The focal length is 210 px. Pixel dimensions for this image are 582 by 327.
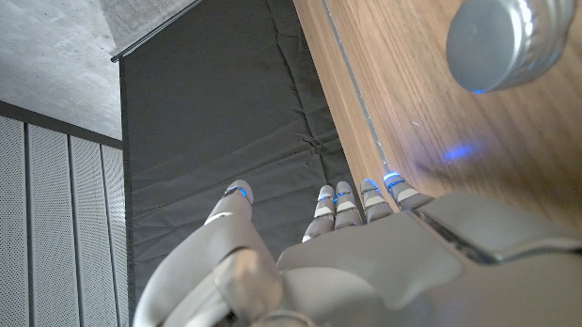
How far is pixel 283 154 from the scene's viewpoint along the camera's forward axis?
26.93 inches

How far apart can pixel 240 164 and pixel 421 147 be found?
2.023 ft

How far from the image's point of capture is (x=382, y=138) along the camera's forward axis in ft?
0.847

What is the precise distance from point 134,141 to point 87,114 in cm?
83.3

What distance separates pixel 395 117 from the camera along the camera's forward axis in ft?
0.685

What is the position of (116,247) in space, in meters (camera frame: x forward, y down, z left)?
(1.401, 0.533, 1.203)

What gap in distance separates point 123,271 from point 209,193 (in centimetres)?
122.4

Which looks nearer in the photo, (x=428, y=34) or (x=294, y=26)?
(x=428, y=34)

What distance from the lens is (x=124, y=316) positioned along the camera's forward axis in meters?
1.287

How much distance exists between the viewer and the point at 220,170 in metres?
0.740

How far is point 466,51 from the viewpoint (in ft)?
0.295

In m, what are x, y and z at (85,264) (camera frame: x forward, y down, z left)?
(1.202, 0.552, 1.221)

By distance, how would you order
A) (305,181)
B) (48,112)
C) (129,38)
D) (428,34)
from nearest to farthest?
(428,34)
(305,181)
(129,38)
(48,112)

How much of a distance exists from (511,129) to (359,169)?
0.337m

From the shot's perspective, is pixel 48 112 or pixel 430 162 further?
pixel 48 112

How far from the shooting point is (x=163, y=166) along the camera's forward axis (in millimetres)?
808

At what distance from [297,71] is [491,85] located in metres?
0.688

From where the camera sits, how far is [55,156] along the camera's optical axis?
1.260 meters

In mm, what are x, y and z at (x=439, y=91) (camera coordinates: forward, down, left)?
(137, -42, -96)

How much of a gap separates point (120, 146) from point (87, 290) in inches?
39.31

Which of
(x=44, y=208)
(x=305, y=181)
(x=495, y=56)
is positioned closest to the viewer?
(x=495, y=56)

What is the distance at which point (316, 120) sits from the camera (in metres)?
0.669
